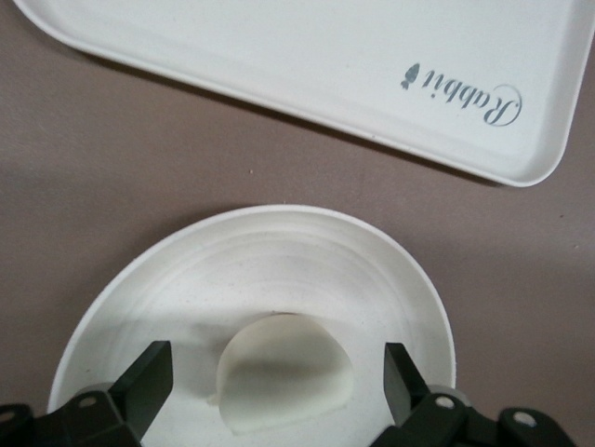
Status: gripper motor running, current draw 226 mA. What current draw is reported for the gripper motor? The reported current draw is 226 mA.
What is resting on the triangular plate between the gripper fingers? The plate is round; it holds a pale, bun-like item.
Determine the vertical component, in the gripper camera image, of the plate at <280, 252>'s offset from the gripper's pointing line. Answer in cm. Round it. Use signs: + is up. 5
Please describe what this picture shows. A pale, rounded item resembling a bun rests on a round white plate between two dark gripper fingers, with a white rectangular tray nearby on a brownish surface.
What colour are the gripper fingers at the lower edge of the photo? Black.
